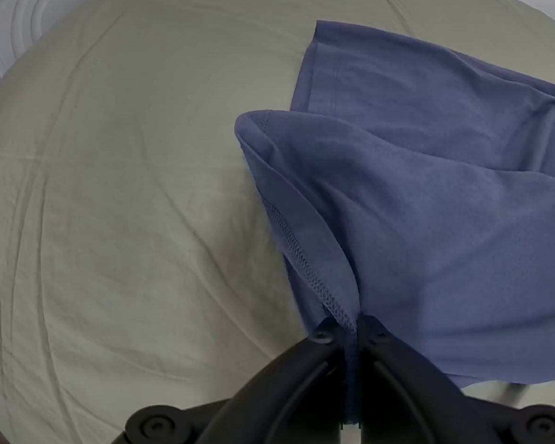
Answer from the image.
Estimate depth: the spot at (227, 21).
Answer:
About 25.7 cm from the camera.
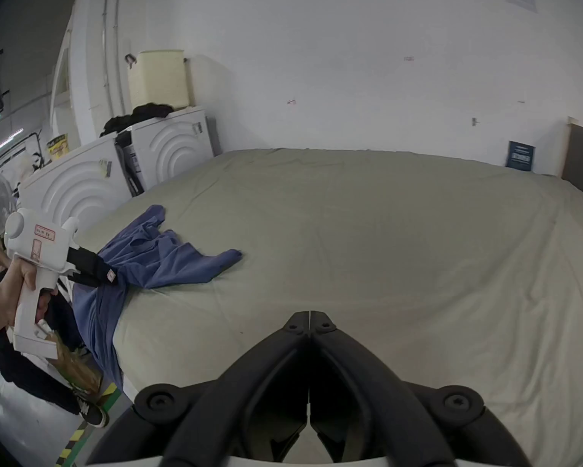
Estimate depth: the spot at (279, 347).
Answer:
About 7.9 cm from the camera.
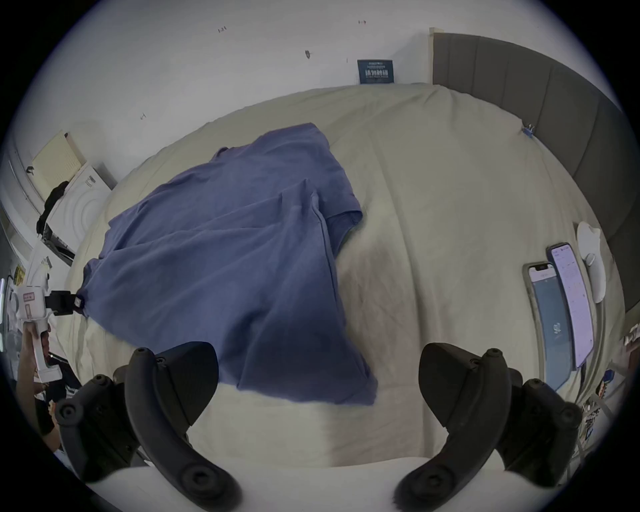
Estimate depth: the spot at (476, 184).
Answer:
About 17.5 cm from the camera.
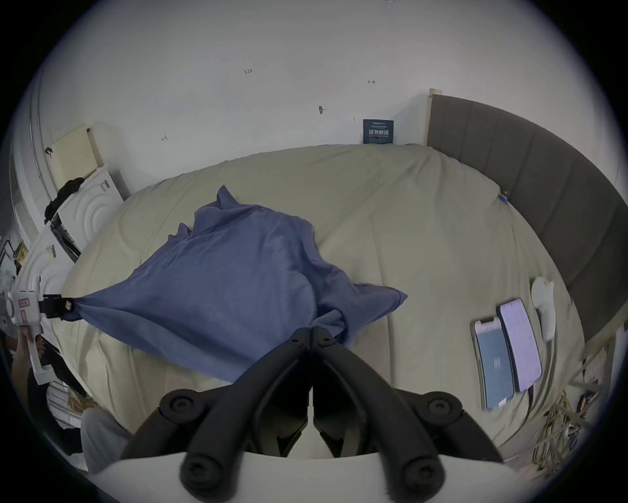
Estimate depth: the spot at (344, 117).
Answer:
About 80.4 cm from the camera.
